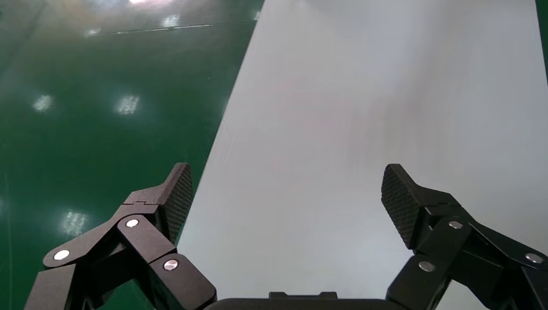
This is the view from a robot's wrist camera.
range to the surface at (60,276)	3.2 inches
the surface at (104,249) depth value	3.9 inches
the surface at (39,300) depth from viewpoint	2.9 inches
